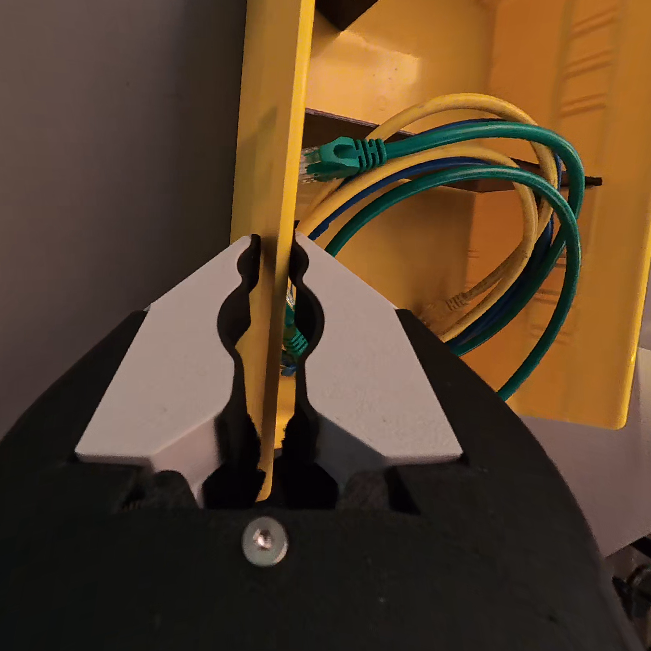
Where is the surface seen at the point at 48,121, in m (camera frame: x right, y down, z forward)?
(-0.128, -0.095, 0.153)

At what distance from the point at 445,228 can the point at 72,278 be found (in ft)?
0.78

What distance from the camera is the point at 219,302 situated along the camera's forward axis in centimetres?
9.6

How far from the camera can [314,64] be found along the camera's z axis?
200 millimetres

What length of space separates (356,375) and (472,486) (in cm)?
2.6

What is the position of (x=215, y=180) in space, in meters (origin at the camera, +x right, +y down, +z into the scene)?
(-0.061, -0.081, 0.198)

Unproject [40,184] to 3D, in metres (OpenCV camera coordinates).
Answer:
(-0.133, -0.066, 0.158)

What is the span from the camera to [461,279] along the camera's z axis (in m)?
0.30

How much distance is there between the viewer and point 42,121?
0.15 meters

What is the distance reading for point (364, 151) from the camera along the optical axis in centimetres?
14.1

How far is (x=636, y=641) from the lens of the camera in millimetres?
56

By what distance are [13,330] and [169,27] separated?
16.7cm

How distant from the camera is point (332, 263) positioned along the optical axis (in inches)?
4.43

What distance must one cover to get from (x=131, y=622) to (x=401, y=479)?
0.04 meters

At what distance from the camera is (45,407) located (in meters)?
0.07

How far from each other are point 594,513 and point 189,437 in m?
0.52

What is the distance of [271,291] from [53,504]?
8.5cm

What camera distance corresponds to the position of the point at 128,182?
0.18m
